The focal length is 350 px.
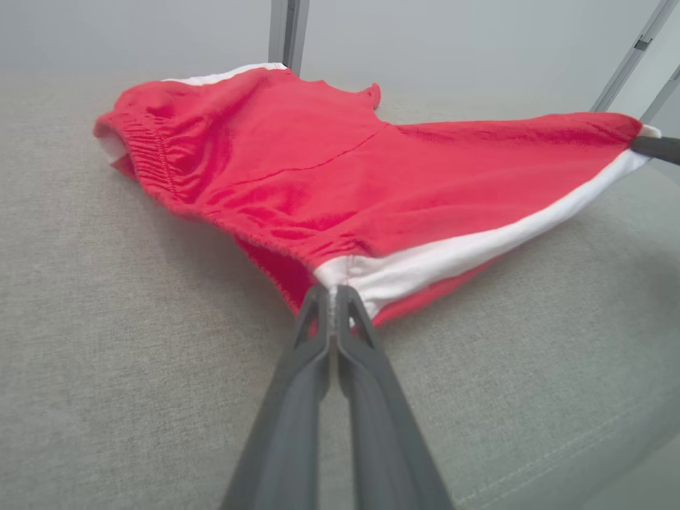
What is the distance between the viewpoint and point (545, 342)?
19.8 cm

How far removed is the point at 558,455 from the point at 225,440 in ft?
0.509

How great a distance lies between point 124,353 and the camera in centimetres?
14.3

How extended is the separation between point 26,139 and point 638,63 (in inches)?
50.87

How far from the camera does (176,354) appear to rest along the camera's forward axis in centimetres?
14.9

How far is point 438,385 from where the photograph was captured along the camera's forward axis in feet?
0.544

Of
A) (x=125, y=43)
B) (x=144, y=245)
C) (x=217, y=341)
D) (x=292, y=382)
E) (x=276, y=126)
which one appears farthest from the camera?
(x=125, y=43)

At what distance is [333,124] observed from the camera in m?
0.293

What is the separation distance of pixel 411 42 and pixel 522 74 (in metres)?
0.334

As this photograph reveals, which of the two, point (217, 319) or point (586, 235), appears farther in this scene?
point (586, 235)

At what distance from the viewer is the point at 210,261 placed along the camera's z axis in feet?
0.603

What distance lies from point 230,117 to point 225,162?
5.5 cm

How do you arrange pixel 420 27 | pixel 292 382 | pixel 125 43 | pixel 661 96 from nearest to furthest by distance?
pixel 292 382 → pixel 125 43 → pixel 420 27 → pixel 661 96

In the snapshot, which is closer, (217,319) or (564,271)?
(217,319)

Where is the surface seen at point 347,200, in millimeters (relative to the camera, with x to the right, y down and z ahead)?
(5, -31, 203)

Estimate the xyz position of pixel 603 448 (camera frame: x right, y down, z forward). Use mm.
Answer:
(137, 100, 170)

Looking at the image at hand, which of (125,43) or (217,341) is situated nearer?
(217,341)

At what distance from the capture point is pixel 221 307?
167mm

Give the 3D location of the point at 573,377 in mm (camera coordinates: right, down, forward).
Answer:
(130, 68, 188)

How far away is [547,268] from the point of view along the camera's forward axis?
0.783 ft

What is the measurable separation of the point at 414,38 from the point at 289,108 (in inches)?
23.35

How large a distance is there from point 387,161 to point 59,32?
0.606m

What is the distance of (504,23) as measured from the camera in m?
0.778
